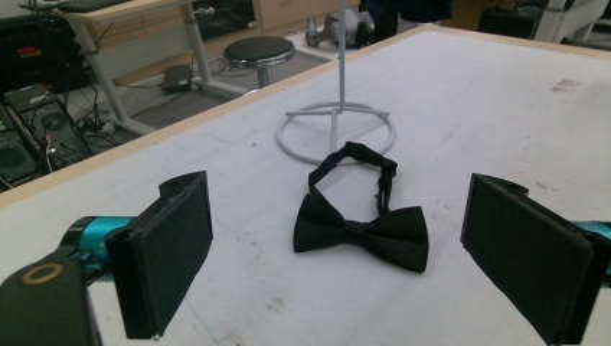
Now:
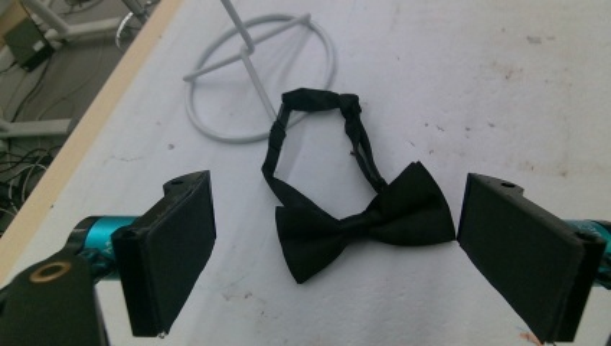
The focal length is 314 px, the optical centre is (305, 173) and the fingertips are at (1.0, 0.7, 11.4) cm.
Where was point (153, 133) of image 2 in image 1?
[247, 133]
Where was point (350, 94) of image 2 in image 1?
[392, 161]
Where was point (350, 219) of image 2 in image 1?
[354, 223]
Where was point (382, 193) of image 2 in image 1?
[384, 216]
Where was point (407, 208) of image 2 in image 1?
[398, 232]
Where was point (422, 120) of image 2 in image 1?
[436, 198]
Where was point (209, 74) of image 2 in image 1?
[304, 117]
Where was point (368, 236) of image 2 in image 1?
[362, 238]
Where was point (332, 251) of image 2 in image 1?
[330, 239]
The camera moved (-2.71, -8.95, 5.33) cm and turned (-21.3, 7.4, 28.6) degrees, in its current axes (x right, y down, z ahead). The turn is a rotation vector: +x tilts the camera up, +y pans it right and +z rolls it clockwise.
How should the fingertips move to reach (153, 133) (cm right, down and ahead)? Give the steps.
Match in image 1: (247, 133)
Lens distortion: small
Without the rotation = (247, 133) rotated by (21.3, -7.4, -28.6) degrees = (151, 54)
Disparity in y = 54 - 133 = -79 px
Pixels from centre = 54 - 173 = -119 px
Depth = (focal length * move down - pixels from centre * move ahead) / disparity = (314 * (-8.95) - (-119) * 5.33) / (-79) = (-2810.3 - (-634.27)) / (-79) = -2176.03 / (-79) = 27.5 cm
Right of the camera = (x - centre x) * depth / focal length = (153 - 305) * 27.5 / 314 = -13.3 cm
Down from the camera = (y - centre y) * depth / focal length = (133 - 173) * 27.5 / 314 = -3.5 cm
Offset = (right, down, depth) - fingertips = (-13.3, -3.5, 27.5) - (1.0, 0.7, 11.4) = (-14.3, -4.2, 16.1) cm
Between the fingers? no
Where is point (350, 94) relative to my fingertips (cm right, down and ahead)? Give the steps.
Match in image 1: (392, 161)
Lens distortion: small
Without the rotation = (392, 161) rotated by (21.3, -7.4, -28.6) degrees = (310, 8)
Disparity in y = 8 - 94 = -86 px
Pixels from centre = 8 - 173 = -165 px
Depth = (focal length * move down - pixels from centre * move ahead) / disparity = (314 * (-8.95) - (-165) * 5.33) / (-86) = (-2810.3 - (-879.45)) / (-86) = -1930.85 / (-86) = 22.5 cm
Right of the camera = (x - centre x) * depth / focal length = (350 - 305) * 22.5 / 314 = 3.2 cm
Down from the camera = (y - centre y) * depth / focal length = (94 - 173) * 22.5 / 314 = -5.7 cm
Offset = (right, down, depth) - fingertips = (3.2, -5.7, 22.5) - (1.0, 0.7, 11.4) = (2.2, -6.4, 11.1) cm
Between the fingers? no
